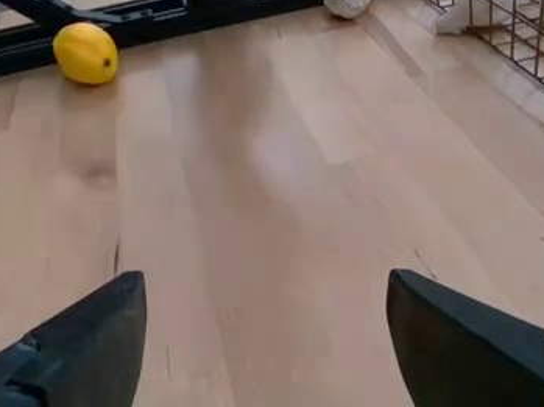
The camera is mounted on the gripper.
Which side edge of the image is the yellow fruit at (84, 50) close to, left or right?
Options: left | right
Answer: left
Which side edge, right or left, could the yellow fruit at (84, 50) reach only after the longer sideways trip?
Options: right | left
Answer: right
